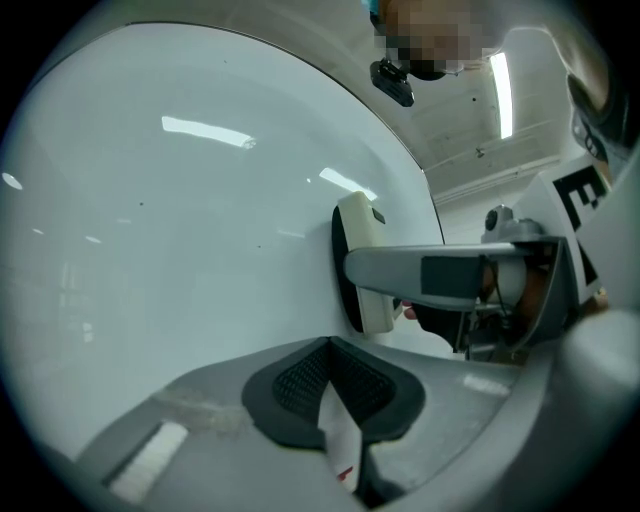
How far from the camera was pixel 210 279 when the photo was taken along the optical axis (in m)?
0.085

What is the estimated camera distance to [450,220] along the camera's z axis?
8.669 ft

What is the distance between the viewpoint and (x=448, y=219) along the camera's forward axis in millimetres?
2673

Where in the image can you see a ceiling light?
(503,94)

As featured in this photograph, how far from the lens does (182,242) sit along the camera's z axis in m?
0.077
